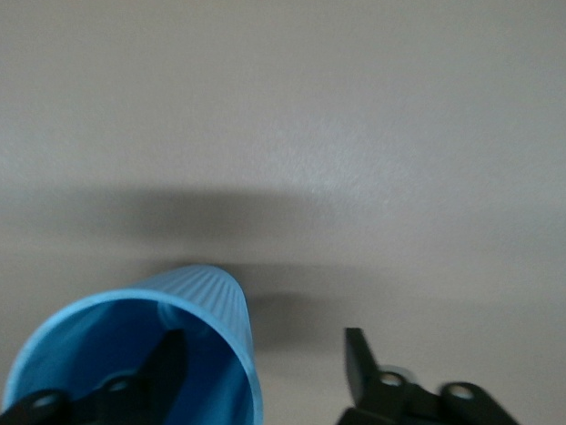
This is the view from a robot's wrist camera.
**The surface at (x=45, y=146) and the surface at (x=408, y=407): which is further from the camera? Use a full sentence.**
Of the surface at (x=45, y=146) and the surface at (x=408, y=407), the one sitting further away is the surface at (x=45, y=146).

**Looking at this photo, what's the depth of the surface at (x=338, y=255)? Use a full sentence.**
The surface at (x=338, y=255) lies at roughly 8.6 inches from the camera.

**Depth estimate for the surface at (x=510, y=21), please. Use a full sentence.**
Measured from the camera, the surface at (x=510, y=21) is 8.3 inches away.

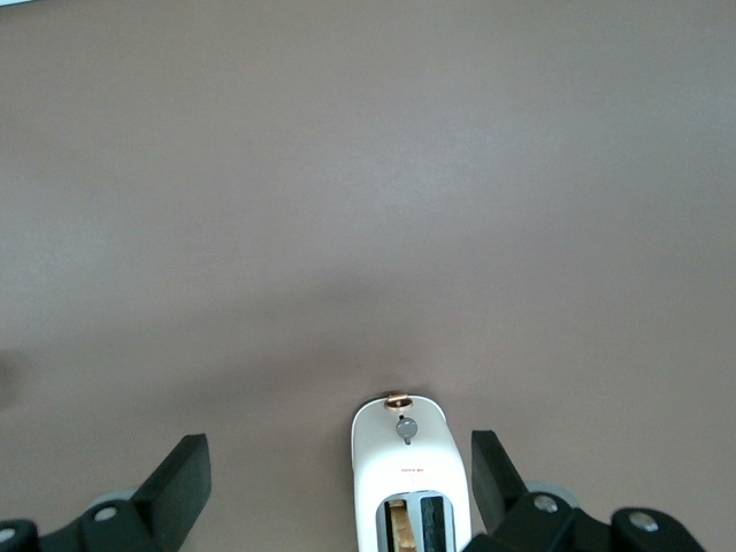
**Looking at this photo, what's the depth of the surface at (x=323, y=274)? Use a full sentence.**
The surface at (x=323, y=274) lies at roughly 24.6 inches from the camera.

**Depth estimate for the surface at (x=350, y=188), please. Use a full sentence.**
Measured from the camera, the surface at (x=350, y=188) is 24.0 inches away.

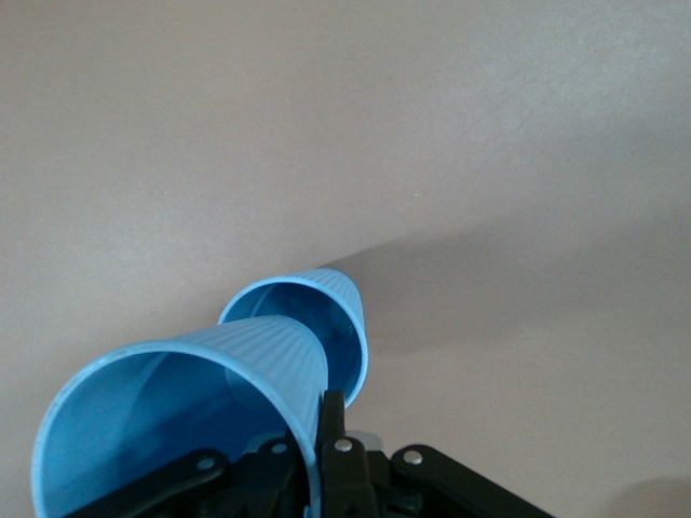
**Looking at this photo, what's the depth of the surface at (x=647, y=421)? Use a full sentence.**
The surface at (x=647, y=421) lies at roughly 12.0 inches from the camera.

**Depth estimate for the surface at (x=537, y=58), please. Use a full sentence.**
Measured from the camera, the surface at (x=537, y=58) is 10.8 inches away.

